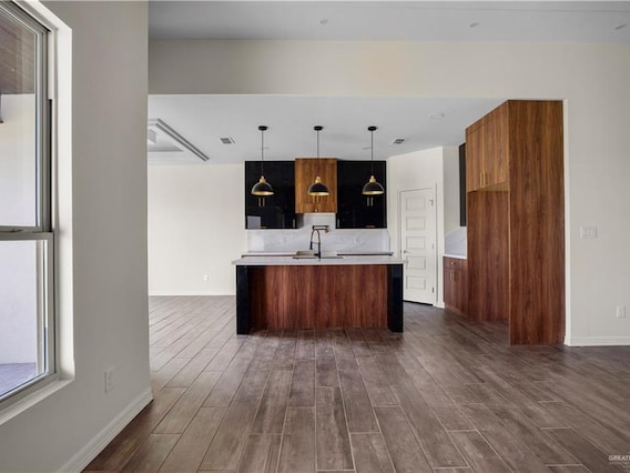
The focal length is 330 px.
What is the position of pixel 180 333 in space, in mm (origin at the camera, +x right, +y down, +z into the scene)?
(-1698, 1223, 4198)

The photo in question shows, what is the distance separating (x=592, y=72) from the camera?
3596 millimetres

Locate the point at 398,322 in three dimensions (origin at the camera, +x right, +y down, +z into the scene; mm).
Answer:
(1050, 1080, 4169)

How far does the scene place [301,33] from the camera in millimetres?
3382

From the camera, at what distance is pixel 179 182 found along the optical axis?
697 cm

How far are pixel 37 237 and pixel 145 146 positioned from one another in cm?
111

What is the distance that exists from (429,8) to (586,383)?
3.44 m

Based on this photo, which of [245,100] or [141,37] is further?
[245,100]

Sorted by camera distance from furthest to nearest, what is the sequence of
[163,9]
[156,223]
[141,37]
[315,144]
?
[156,223]
[315,144]
[163,9]
[141,37]

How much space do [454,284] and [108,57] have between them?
5.07 m

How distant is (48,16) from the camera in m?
1.57

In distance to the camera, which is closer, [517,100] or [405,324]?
[517,100]

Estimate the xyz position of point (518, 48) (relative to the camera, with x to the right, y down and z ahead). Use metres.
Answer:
(2.19, -2.02, 3.56)

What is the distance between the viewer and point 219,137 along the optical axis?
505cm

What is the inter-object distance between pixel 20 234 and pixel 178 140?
3.95 metres

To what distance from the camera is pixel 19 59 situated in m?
1.58

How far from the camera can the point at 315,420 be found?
2.13 m

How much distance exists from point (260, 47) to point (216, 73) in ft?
1.75

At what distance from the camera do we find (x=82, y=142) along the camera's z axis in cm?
176

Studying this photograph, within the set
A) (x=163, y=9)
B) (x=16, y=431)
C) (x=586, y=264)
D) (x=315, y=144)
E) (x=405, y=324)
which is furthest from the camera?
(x=315, y=144)

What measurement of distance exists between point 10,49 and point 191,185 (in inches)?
219

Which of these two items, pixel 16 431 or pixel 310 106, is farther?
pixel 310 106

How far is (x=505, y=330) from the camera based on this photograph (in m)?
4.19
